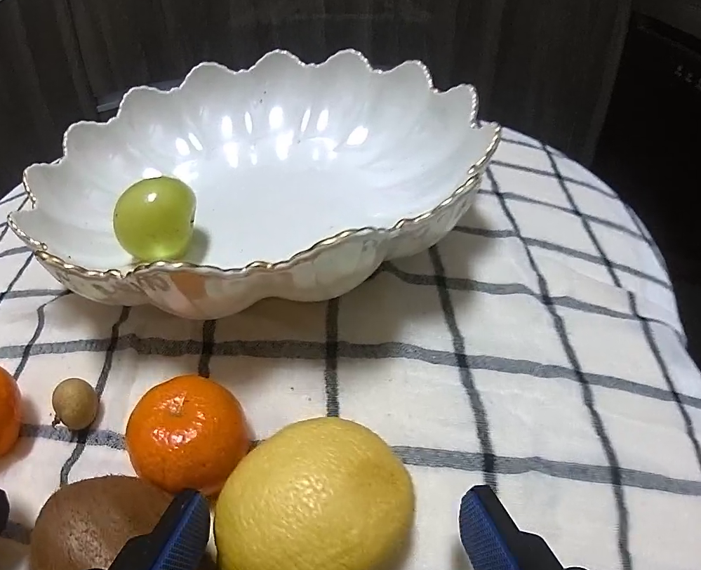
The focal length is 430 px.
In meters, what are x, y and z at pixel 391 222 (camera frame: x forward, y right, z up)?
(0.248, 0.023, 0.036)

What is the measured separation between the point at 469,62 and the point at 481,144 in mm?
597

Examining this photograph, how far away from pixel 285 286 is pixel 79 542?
0.372ft

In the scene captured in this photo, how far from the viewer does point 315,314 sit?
21.1cm

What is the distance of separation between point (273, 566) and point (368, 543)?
25mm

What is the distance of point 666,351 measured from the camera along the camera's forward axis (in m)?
0.20

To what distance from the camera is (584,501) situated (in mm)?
140

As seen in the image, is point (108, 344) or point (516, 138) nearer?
point (108, 344)

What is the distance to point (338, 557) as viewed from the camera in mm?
92

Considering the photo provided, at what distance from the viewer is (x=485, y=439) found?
163 millimetres

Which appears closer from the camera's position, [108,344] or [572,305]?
[108,344]

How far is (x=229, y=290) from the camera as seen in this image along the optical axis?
15.5cm

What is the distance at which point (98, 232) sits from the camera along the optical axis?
24.5 centimetres

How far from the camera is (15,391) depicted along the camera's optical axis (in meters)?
0.15

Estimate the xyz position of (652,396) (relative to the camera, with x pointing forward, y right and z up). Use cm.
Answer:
(17.6, 15.5, -4.7)

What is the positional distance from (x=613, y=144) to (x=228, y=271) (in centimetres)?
78.8

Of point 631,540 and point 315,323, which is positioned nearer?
point 631,540
